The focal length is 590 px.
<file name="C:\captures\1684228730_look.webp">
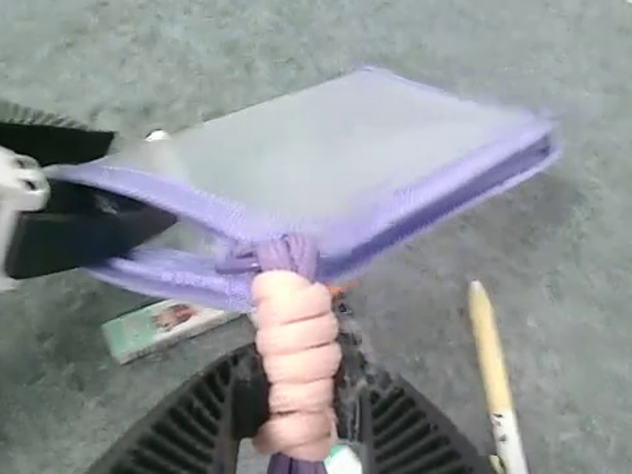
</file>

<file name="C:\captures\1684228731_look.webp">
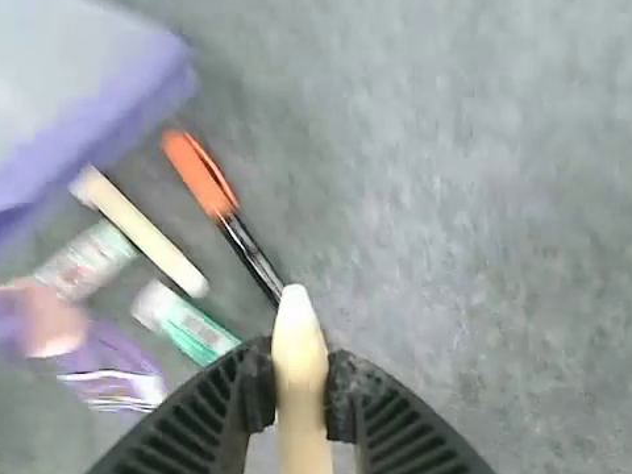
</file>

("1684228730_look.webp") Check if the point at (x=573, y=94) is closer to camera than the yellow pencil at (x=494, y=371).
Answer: no
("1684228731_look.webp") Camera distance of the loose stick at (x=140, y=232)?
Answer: Approximately 28.7 cm.
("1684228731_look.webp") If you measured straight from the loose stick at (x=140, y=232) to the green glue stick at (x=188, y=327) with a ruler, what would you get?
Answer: Close to 5.1 cm.
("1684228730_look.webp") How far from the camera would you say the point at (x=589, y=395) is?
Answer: Roughly 28.8 cm.
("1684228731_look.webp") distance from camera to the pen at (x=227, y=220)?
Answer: It's about 29.2 cm away.
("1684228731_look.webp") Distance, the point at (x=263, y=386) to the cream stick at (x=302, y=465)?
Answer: They're about 2.2 cm apart.
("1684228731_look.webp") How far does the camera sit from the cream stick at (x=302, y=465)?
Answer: It's 12.5 cm away.
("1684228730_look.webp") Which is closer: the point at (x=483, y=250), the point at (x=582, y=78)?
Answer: The point at (x=483, y=250), it seems.
